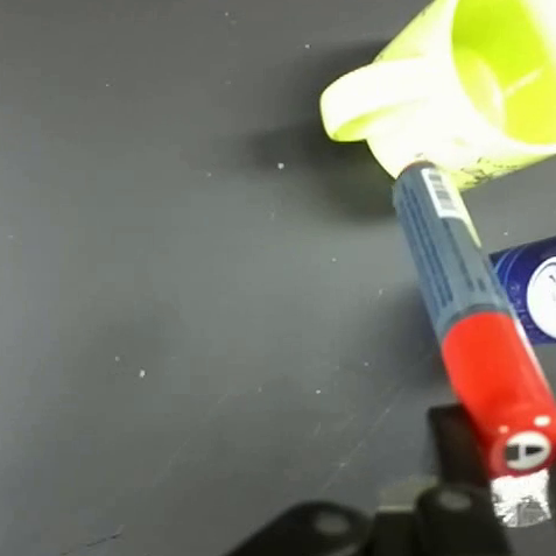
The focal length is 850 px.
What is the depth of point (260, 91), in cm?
41.3
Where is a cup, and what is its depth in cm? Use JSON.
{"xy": [443, 84], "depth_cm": 34.1}
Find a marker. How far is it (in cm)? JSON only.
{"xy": [500, 385], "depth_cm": 16.4}
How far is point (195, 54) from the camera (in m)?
0.401
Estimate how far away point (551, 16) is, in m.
0.357
